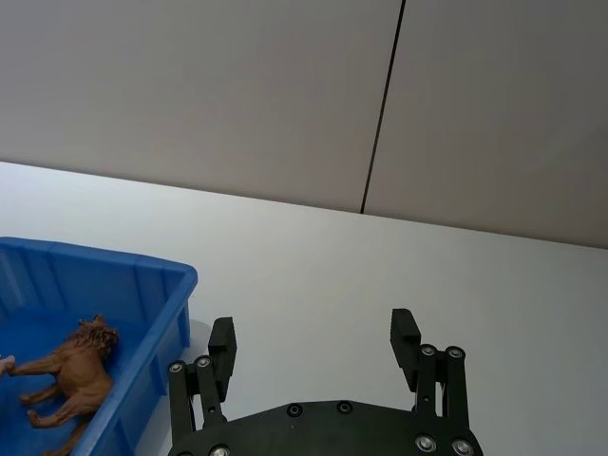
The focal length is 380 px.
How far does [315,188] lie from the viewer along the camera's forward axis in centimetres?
53.3

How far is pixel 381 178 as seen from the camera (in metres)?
0.510

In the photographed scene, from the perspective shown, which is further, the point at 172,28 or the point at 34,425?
the point at 172,28

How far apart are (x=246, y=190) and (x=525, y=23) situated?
0.391m

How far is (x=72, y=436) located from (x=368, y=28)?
46.1 centimetres

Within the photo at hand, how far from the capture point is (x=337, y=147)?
497mm

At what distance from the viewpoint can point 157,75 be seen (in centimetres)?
47.9

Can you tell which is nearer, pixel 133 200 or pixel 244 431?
pixel 244 431

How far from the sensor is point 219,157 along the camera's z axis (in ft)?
1.736

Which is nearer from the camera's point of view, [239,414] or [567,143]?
[239,414]

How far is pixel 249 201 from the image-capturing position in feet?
1.755

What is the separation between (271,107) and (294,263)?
0.674 feet

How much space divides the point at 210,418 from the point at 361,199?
0.430 meters

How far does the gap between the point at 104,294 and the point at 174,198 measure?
229mm

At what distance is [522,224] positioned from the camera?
511 mm

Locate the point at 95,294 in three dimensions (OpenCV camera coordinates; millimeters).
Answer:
(-177, 57, 318)

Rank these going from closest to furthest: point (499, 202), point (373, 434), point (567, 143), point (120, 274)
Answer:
point (373, 434), point (120, 274), point (567, 143), point (499, 202)

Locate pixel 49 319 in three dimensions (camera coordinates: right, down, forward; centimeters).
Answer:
(-22.1, 8.0, 32.5)

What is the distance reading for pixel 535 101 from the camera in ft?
1.405

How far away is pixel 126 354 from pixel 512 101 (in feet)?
1.577

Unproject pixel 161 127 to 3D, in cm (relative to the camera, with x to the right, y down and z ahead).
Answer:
(-19.5, -13.9, 51.6)

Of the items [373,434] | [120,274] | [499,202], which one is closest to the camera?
[373,434]

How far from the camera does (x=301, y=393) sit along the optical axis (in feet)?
0.973
